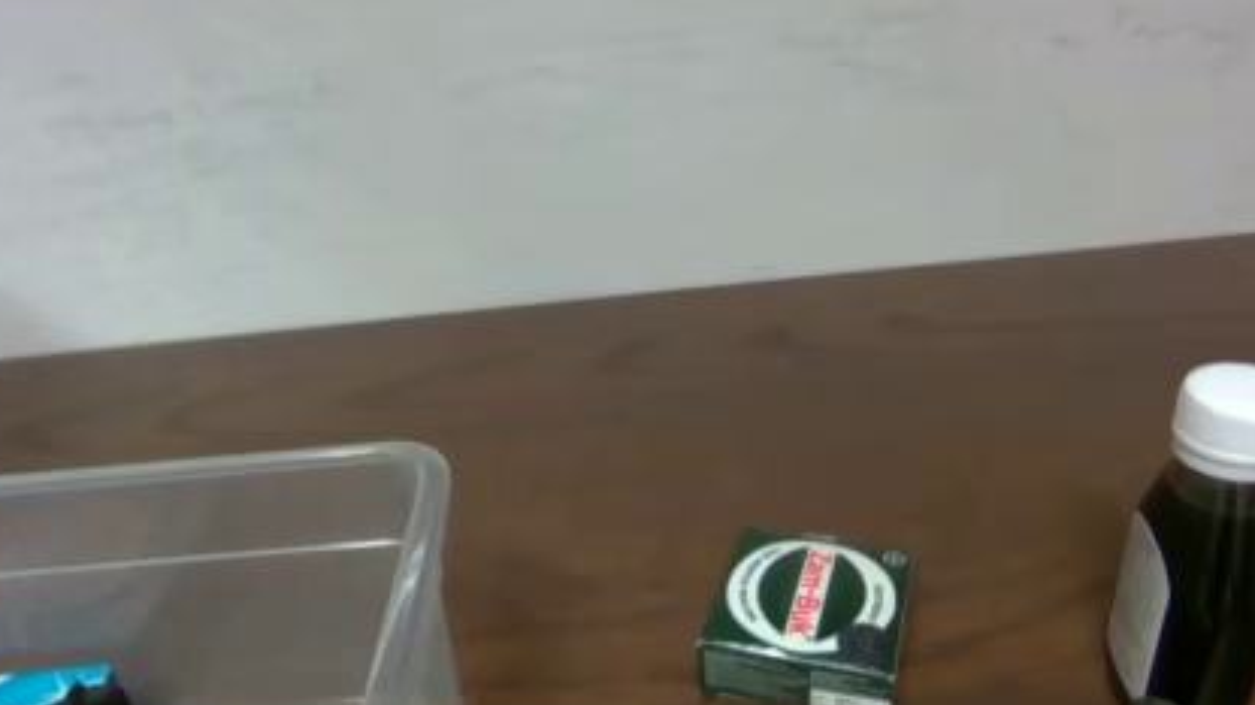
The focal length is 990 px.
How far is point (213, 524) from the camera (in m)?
0.30
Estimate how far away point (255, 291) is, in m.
0.60
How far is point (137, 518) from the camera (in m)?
0.30
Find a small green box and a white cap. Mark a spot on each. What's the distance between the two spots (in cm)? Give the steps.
Small green box: at (808, 609), depth ≈ 32.2 cm
White cap: at (1241, 419), depth ≈ 24.7 cm
Offset in the image plane ≈ 11.5 cm
Depth offset = 32.2 − 24.7 = 7.5 cm
Total distance = √(offset in the image plane² + depth offset²) = √(11.5² + 7.5²) = 13.7 cm
